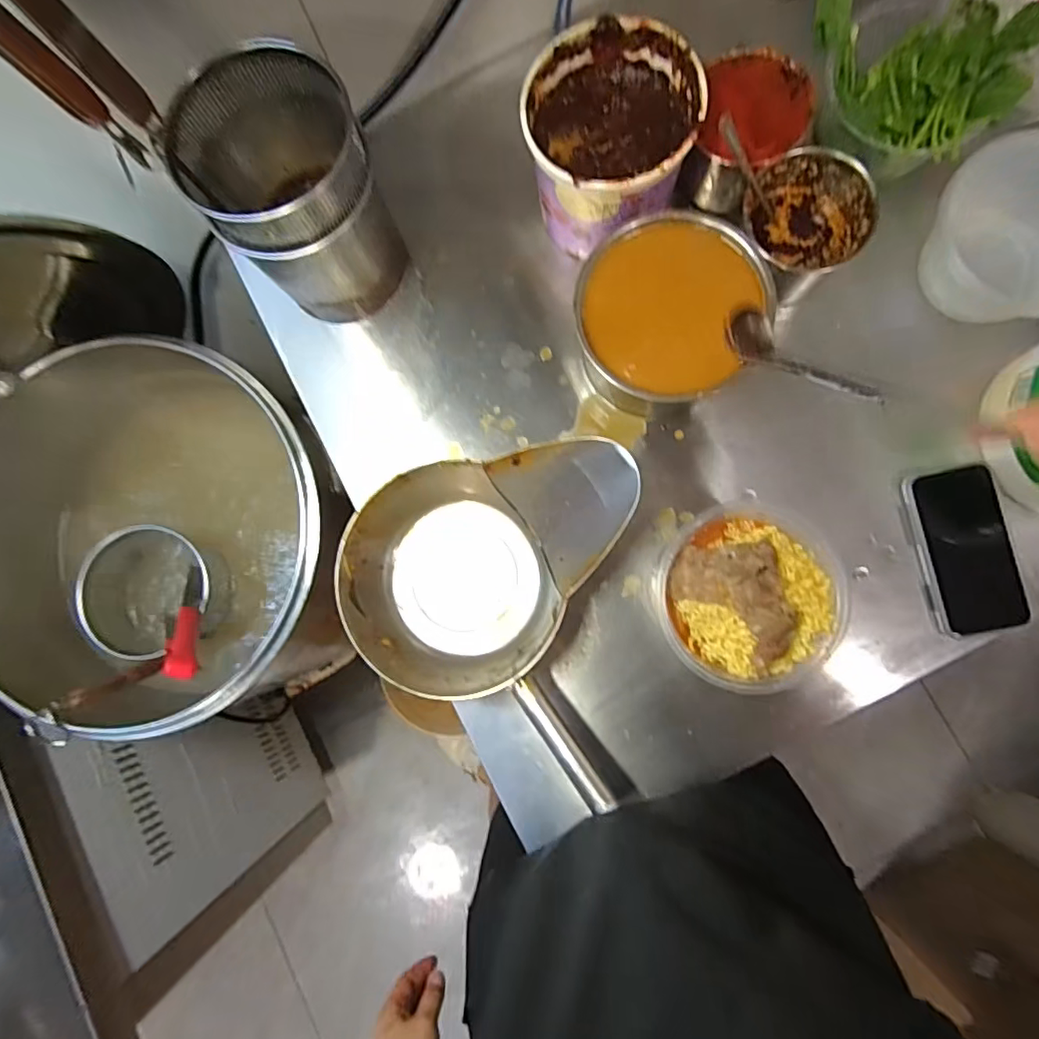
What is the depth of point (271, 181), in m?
0.482
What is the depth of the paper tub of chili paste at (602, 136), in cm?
55.3
